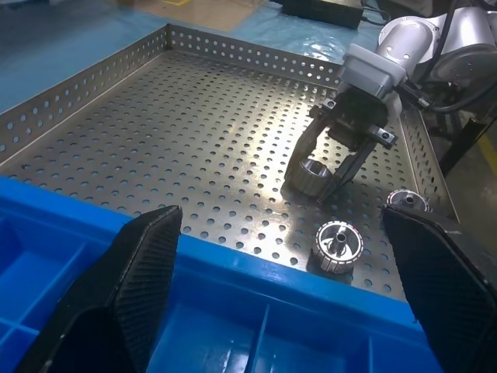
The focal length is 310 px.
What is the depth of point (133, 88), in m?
0.414
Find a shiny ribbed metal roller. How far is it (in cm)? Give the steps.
Pixel: (338, 246)
Opposite edges: (331, 272), (344, 222)
Size in the image = sqrt((344 - 331)**2 + (272 - 222)**2) = 52 px
Physical size ~ 4.0 cm
Depth = focal length * physical size / size in the image = 310 * 4.0 / 52 = 23.8 cm
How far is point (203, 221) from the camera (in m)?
0.260
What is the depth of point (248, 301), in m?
0.179
